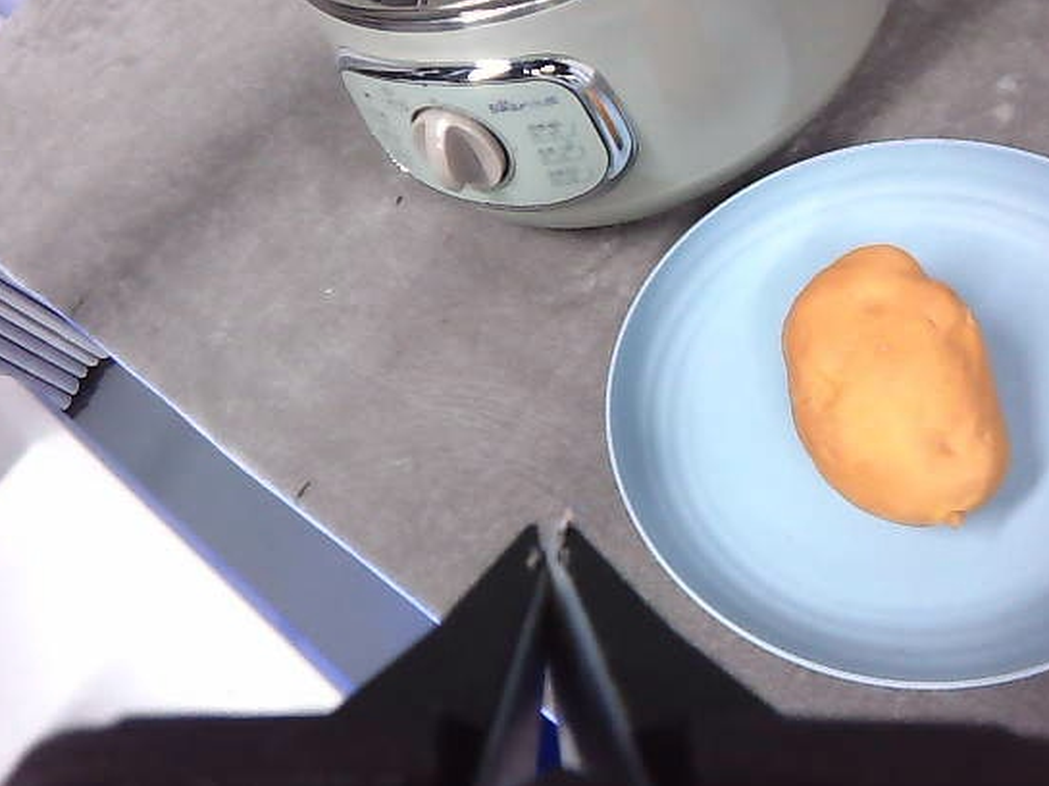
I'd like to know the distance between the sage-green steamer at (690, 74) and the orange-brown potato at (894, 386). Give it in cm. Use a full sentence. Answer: Measured in 3D, the distance from the sage-green steamer at (690, 74) to the orange-brown potato at (894, 386) is 13.0 centimetres.
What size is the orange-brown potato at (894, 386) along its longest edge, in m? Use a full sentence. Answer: The longest measurement of the orange-brown potato at (894, 386) is around 0.092 metres.
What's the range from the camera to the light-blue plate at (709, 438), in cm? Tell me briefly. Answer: The depth of the light-blue plate at (709, 438) is 33.2 centimetres.
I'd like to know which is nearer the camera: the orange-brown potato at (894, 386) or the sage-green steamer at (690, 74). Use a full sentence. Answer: Of the orange-brown potato at (894, 386) and the sage-green steamer at (690, 74), nearest the camera position is the orange-brown potato.
